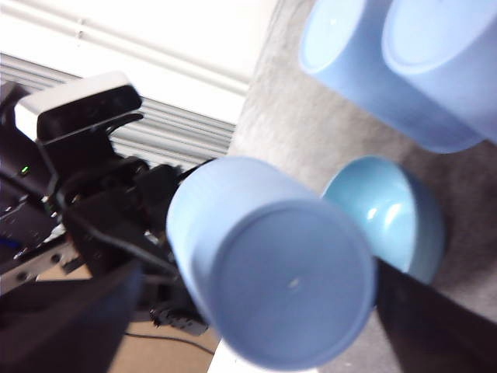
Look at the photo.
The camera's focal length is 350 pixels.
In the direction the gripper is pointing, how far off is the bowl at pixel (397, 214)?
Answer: Estimated 16.3 centimeters.
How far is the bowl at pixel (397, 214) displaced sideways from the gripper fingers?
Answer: For the bowl at pixel (397, 214): 12.0 centimeters right.
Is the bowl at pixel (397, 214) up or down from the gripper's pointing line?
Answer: You'd move down.
